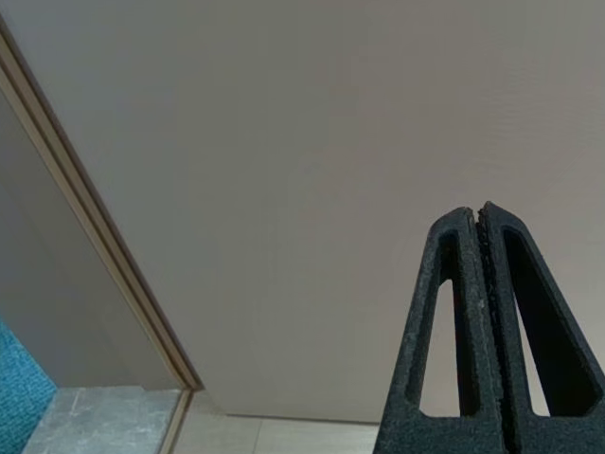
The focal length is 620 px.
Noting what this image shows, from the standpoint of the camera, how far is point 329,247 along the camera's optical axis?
0.729 metres

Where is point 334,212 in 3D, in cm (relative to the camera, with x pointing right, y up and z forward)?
(3.7, 1.5, 69.3)

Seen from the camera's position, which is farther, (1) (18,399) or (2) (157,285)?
(1) (18,399)

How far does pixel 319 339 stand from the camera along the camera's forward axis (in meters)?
0.845

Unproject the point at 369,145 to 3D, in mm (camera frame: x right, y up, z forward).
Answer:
(68, 81, 623)

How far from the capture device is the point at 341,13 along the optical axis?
0.547 m

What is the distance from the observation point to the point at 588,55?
50.2 centimetres

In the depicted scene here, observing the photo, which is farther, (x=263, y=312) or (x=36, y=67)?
(x=263, y=312)

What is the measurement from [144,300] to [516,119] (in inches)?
23.24

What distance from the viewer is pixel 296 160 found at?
0.661 m

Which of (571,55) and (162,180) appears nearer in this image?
(571,55)

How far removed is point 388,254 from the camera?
2.333 ft

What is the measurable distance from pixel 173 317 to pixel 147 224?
170mm

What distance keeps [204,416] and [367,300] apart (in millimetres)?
419

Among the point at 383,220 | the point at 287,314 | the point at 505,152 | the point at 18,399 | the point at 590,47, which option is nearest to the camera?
the point at 590,47

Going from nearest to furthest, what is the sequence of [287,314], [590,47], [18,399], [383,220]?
[590,47]
[383,220]
[287,314]
[18,399]

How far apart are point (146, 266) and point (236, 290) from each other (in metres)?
0.118

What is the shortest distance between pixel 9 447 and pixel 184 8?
84.1cm

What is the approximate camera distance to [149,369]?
3.438 ft

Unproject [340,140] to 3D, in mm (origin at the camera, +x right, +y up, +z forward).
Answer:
(40, 86, 630)

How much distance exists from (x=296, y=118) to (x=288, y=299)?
10.55 inches

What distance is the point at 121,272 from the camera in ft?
2.920

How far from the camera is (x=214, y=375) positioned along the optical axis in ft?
3.166
